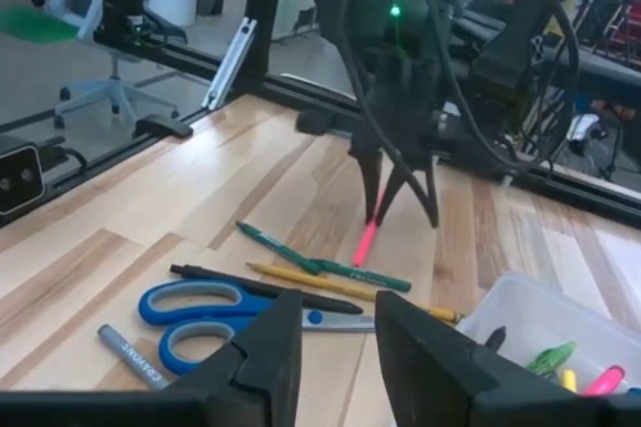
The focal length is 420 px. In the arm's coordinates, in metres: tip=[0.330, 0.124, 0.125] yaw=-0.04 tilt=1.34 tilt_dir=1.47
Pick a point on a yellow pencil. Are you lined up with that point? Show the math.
Yellow pencil: pixel (286, 274)
Where the gripper would land if it went straight down: below the picture
Gap right in the picture ≈ 0.015 m
Gap up in the picture ≈ 0.176 m
Picture right, in the arm's axes = (cos(yaw), sin(yaw)) = (cos(-0.04), sin(-0.04)) = (0.999, -0.040)
Picture up, in the arm's axes = (-sin(yaw), cos(yaw)) = (0.040, 0.999)
Move = gap right × picture right + gap up × picture up = 0.015 × (0.999, -0.040) + 0.176 × (0.040, 0.999) = (0.022, 0.175) m
New position = tip + move = (0.330, 0.124) + (0.022, 0.175) = (0.352, 0.299) m
Length of the move = √(0.022² + 0.175²) = 0.176 m
Lined up (within 0.02 m)? 0.176 ≥ 0.02, so no
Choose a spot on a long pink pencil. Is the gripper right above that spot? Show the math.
Long pink pencil: pixel (368, 236)
Where the gripper would land if it went straight down: below the picture
Gap right in the picture ≈ 0.093 m
Gap up in the picture ≈ 0.252 m
Picture right, in the arm's axes = (cos(yaw), sin(yaw)) = (cos(-0.04), sin(-0.04)) = (0.999, -0.040)
Picture up, in the arm's axes = (-sin(yaw), cos(yaw)) = (0.040, 0.999)
Move = gap right × picture right + gap up × picture up = 0.093 × (0.999, -0.040) + 0.252 × (0.040, 0.999) = (0.103, 0.248) m
New position = tip + move = (0.330, 0.124) + (0.103, 0.248) = (0.433, 0.372) m
Length of the move = √(0.103² + 0.248²) = 0.269 m
Lined up (within 0.02 m)? 0.269 ≥ 0.02, so no
